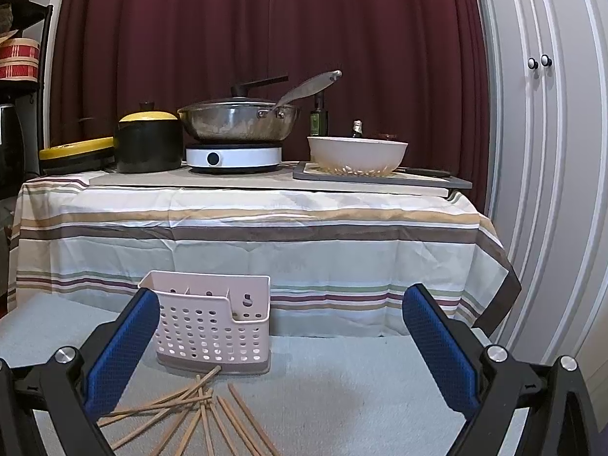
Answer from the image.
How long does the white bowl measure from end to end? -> Approximately 209 millimeters
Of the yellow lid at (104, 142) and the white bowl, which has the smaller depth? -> The white bowl
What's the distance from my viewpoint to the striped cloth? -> Approximately 554 millimeters
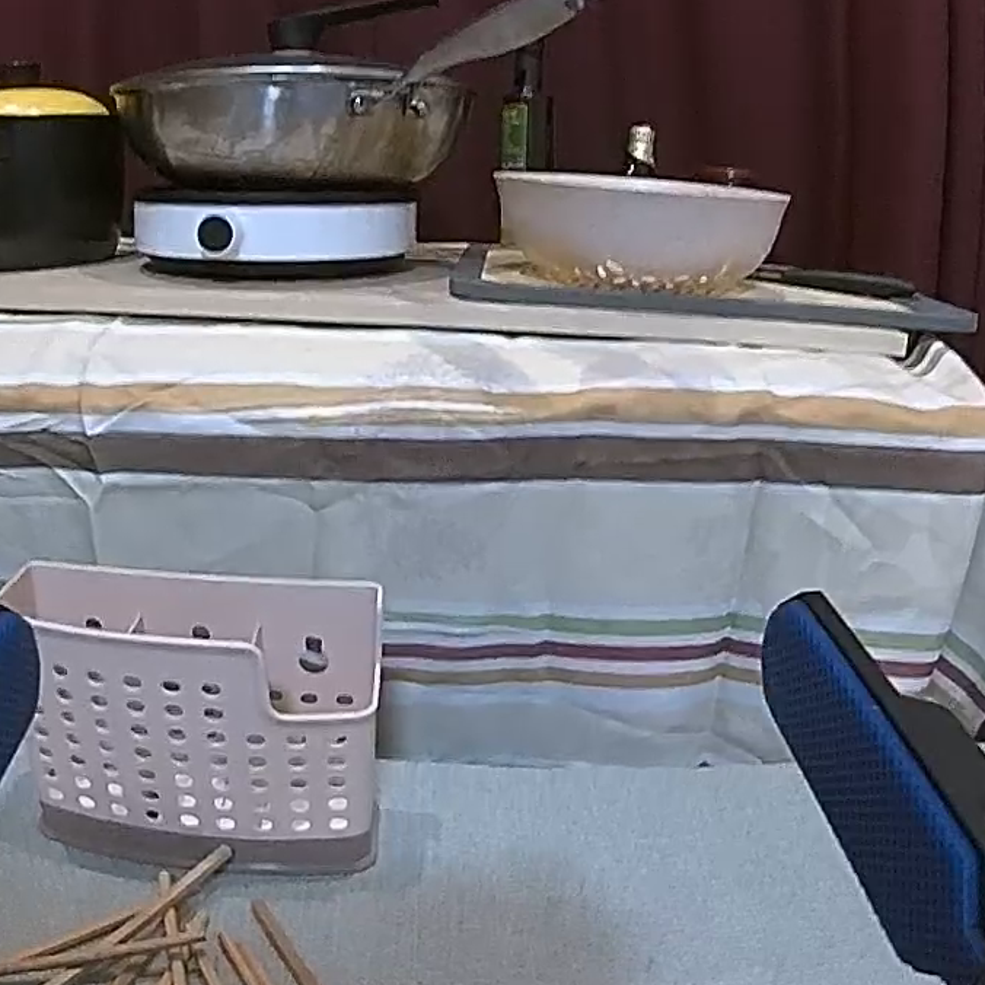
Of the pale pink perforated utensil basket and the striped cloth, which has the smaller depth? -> The pale pink perforated utensil basket
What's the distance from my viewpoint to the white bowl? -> Approximately 614 millimeters
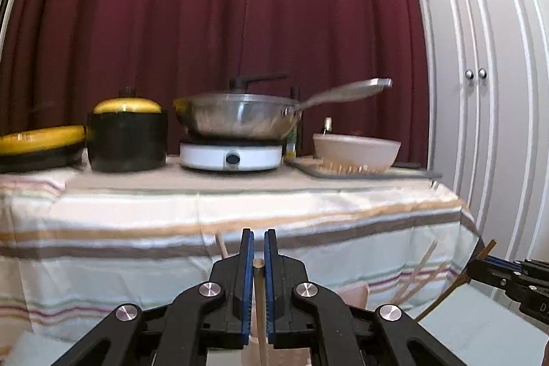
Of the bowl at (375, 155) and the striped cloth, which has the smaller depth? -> The striped cloth
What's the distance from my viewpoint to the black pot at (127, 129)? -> Approximately 541 millimeters
